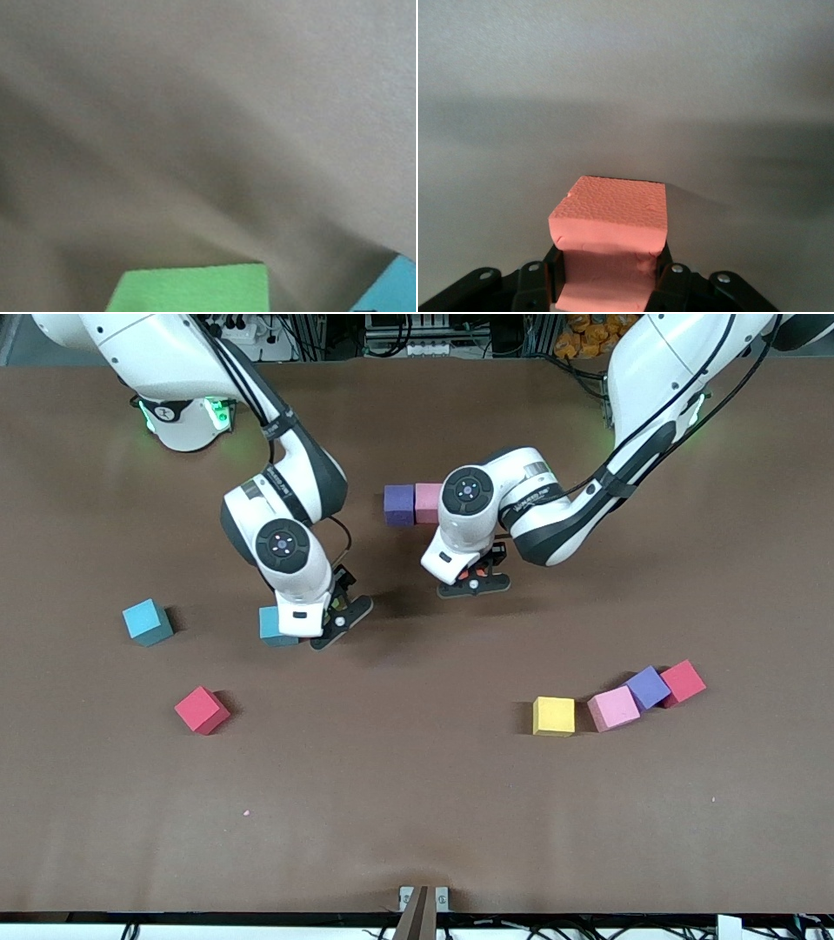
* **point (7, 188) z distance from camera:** 21.8 cm
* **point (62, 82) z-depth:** 20.2 cm
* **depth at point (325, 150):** 19.9 cm
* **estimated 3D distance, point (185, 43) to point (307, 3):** 4.7 cm
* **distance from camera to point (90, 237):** 22.1 cm
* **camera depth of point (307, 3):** 18.4 cm
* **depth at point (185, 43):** 19.3 cm
